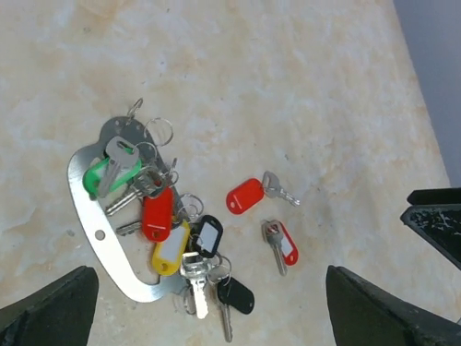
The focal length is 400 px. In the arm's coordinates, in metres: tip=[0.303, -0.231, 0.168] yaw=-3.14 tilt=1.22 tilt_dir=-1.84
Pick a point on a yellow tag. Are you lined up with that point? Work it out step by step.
Yellow tag: pixel (168, 253)
Where the gripper would land, going straight down: (80, 297)
Error right in the picture ≈ 0.060 m
Error up in the picture ≈ 0.035 m
Picture right, in the arm's axes = (cos(yaw), sin(yaw)) = (cos(-3.14), sin(-3.14)) = (-1.000, -0.002)
Picture up, in the arm's axes = (-sin(yaw), cos(yaw)) = (0.002, -1.000)
Move = error right · picture right + error up · picture up = 0.060 · (-1.000, -0.002) + 0.035 · (0.002, -1.000) = (-0.060, -0.035) m
New position = tip + move = (0.303, -0.231) + (-0.060, -0.035) = (0.243, -0.266) m
Length of the move = √((-0.060)² + (-0.035)²) = 0.069 m
Lined up (within 0.02 m)? 0.069 ≥ 0.02, so no
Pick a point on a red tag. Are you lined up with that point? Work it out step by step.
Red tag: pixel (246, 194)
Where the gripper would land, going straight down: (80, 297)
Error right in the picture ≈ 0.144 m
Error up in the picture ≈ 0.100 m
Picture right, in the arm's axes = (cos(yaw), sin(yaw)) = (cos(-3.14), sin(-3.14)) = (-1.000, -0.002)
Picture up, in the arm's axes = (-sin(yaw), cos(yaw)) = (0.002, -1.000)
Move = error right · picture right + error up · picture up = 0.144 · (-1.000, -0.002) + 0.100 · (0.002, -1.000) = (-0.144, -0.100) m
New position = tip + move = (0.303, -0.231) + (-0.144, -0.100) = (0.159, -0.331) m
Length of the move = √((-0.144)² + (-0.100)²) = 0.175 m
Lined up (within 0.02 m)? 0.175 ≥ 0.02, so no
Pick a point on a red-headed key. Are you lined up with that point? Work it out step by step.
Red-headed key: pixel (157, 211)
Where the gripper would land, going straight down: (80, 297)
Error right in the picture ≈ 0.049 m
Error up in the picture ≈ 0.065 m
Picture right, in the arm's axes = (cos(yaw), sin(yaw)) = (cos(-3.14), sin(-3.14)) = (-1.000, -0.002)
Picture up, in the arm's axes = (-sin(yaw), cos(yaw)) = (0.002, -1.000)
Move = error right · picture right + error up · picture up = 0.049 · (-1.000, -0.002) + 0.065 · (0.002, -1.000) = (-0.049, -0.065) m
New position = tip + move = (0.303, -0.231) + (-0.049, -0.065) = (0.254, -0.296) m
Length of the move = √((-0.049)² + (-0.065)²) = 0.081 m
Lined up (within 0.02 m)? 0.081 ≥ 0.02, so no
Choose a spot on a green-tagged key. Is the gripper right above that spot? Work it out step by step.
Green-tagged key: pixel (111, 173)
Where the gripper would land, going straight down: (80, 297)
Error right in the picture ≈ 0.013 m
Error up in the picture ≈ 0.090 m
Picture right, in the arm's axes = (cos(yaw), sin(yaw)) = (cos(-3.14), sin(-3.14)) = (-1.000, -0.002)
Picture up, in the arm's axes = (-sin(yaw), cos(yaw)) = (0.002, -1.000)
Move = error right · picture right + error up · picture up = 0.013 · (-1.000, -0.002) + 0.090 · (0.002, -1.000) = (-0.013, -0.090) m
New position = tip + move = (0.303, -0.231) + (-0.013, -0.090) = (0.290, -0.321) m
Length of the move = √((-0.013)² + (-0.090)²) = 0.091 m
Lined up (within 0.02 m)? 0.091 ≥ 0.02, so no
